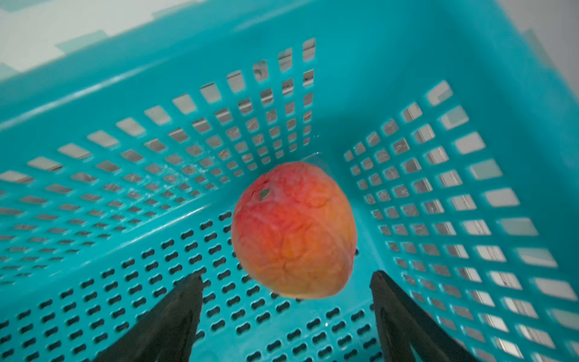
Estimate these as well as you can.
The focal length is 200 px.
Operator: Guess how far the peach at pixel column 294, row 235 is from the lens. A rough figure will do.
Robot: Roughly 9 centimetres.
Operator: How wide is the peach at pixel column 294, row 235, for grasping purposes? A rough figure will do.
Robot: roughly 7 centimetres
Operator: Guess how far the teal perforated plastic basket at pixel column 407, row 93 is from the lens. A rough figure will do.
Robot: The camera is 9 centimetres from the teal perforated plastic basket at pixel column 407, row 93.
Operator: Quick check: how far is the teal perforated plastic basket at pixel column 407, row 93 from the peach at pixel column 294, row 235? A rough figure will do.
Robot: Around 8 centimetres, point to point.
